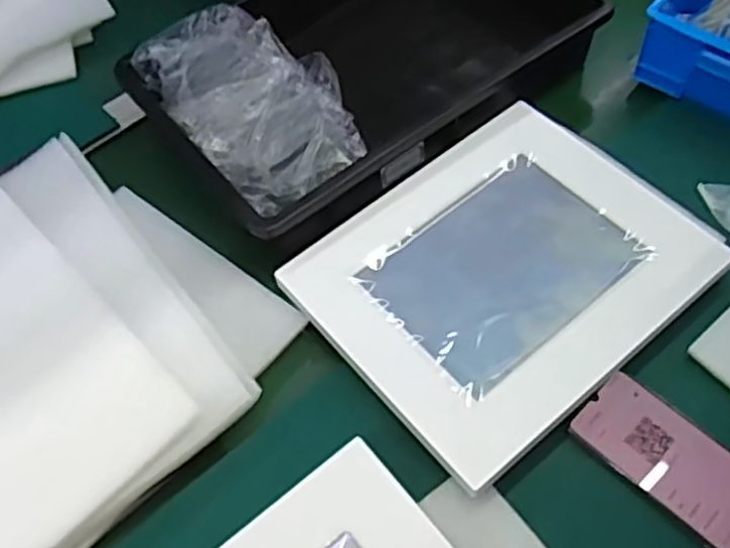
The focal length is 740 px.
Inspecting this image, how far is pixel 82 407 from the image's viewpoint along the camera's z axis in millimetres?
569

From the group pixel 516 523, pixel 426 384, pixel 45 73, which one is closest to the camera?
pixel 516 523

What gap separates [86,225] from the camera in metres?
0.66

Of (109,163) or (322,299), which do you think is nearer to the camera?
(322,299)

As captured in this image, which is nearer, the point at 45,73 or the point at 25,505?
the point at 25,505

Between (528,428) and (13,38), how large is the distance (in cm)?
70.8

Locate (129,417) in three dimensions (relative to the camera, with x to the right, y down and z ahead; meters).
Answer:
(-0.177, 0.108, 0.559)

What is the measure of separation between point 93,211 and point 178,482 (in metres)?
0.26

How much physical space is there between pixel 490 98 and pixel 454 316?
234mm

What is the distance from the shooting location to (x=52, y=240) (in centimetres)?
65.2

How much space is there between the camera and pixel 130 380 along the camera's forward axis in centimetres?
57.4

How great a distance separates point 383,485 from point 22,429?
27.8 cm

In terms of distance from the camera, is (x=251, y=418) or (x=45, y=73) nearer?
(x=251, y=418)

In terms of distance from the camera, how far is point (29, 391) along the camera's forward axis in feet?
1.90

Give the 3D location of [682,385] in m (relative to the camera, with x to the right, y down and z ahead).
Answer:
(0.253, 0.089, 0.580)

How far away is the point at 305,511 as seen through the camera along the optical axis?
530 millimetres

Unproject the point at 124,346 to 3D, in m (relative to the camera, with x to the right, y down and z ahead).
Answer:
(-0.191, 0.057, 0.590)

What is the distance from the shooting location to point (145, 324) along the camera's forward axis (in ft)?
1.97

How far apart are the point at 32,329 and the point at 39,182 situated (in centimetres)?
16.1

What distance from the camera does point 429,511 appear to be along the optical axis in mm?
531

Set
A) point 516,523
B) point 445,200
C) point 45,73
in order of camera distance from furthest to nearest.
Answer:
point 45,73
point 445,200
point 516,523

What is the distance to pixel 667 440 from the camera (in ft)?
1.81

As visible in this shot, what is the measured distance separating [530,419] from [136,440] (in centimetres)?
29.2
